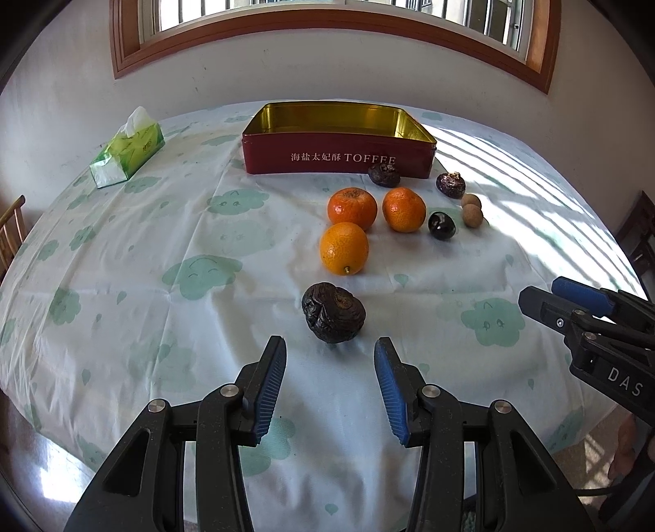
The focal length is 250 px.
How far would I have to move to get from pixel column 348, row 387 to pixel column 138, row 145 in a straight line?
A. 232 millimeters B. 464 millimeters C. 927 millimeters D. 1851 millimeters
B.
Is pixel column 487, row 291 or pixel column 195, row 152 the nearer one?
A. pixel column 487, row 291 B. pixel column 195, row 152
A.
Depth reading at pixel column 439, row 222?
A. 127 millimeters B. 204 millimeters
B.
